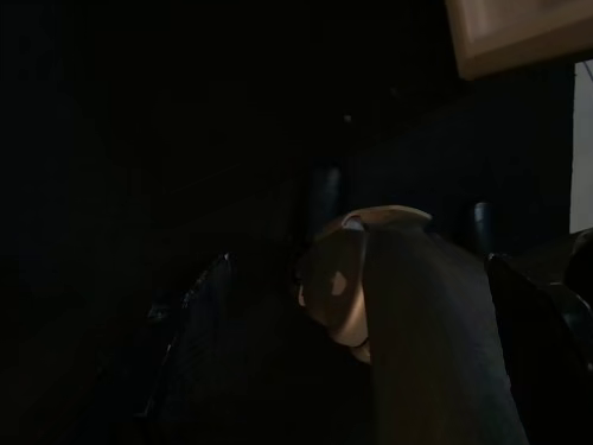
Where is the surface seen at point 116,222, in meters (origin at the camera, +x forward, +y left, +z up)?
(0.638, 0.236, 0.000)

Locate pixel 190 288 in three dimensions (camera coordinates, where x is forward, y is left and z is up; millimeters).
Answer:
(90, 20, -12)

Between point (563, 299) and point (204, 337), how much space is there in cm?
6.6

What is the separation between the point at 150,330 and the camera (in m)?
0.080

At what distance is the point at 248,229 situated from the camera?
2.154 feet

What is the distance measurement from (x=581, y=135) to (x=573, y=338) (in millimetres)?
744

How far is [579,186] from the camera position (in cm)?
70.1

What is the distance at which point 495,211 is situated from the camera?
2.251 ft

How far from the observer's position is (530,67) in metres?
0.471

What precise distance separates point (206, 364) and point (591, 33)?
41.4 cm

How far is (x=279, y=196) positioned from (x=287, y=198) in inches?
0.47

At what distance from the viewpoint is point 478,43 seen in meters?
0.539

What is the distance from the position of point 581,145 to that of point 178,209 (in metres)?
0.600

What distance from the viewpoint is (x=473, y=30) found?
0.542 metres

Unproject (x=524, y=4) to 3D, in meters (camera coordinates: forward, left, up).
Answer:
(0.449, -0.225, 0.215)

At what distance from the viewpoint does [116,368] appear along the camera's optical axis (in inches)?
2.92

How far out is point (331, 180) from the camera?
64.5 centimetres

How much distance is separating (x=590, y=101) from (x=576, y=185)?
0.128 meters
